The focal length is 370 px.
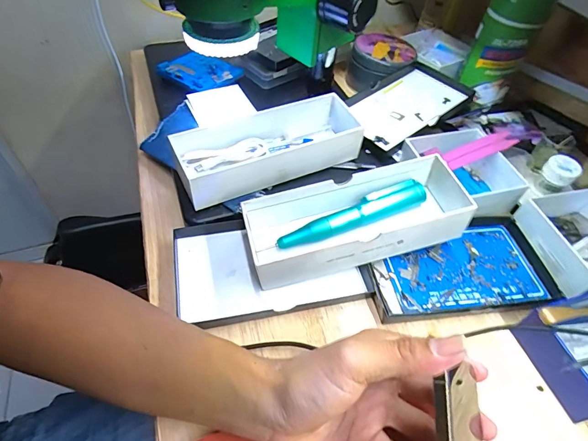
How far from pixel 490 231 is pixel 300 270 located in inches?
8.69

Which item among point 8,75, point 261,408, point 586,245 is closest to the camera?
point 261,408

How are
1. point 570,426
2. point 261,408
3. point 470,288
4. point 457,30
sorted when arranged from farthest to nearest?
point 457,30
point 470,288
point 570,426
point 261,408

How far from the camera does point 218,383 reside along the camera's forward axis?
0.227m

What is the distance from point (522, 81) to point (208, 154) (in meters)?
0.460

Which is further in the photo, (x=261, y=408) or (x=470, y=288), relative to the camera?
(x=470, y=288)

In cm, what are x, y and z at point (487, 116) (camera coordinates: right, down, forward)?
(28.5, -15.3, 53.8)

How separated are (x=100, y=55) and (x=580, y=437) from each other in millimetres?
829

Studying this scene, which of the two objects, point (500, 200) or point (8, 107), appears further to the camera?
point (8, 107)

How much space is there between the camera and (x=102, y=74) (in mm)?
709

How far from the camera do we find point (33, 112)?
2.732 feet

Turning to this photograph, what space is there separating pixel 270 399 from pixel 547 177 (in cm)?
40.3

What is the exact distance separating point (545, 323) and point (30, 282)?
1.294ft

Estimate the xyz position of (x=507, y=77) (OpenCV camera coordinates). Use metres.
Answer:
(0.291, -0.195, 0.498)

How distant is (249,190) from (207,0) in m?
0.172

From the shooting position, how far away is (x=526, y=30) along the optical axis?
456mm

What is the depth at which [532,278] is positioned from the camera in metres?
0.360

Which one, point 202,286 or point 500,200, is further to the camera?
point 500,200

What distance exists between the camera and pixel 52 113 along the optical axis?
82.7cm

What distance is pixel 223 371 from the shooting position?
0.228 meters

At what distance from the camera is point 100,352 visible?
245 millimetres

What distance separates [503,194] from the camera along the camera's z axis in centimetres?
38.8

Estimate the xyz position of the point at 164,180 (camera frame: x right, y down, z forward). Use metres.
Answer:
(-0.150, -0.046, 0.425)
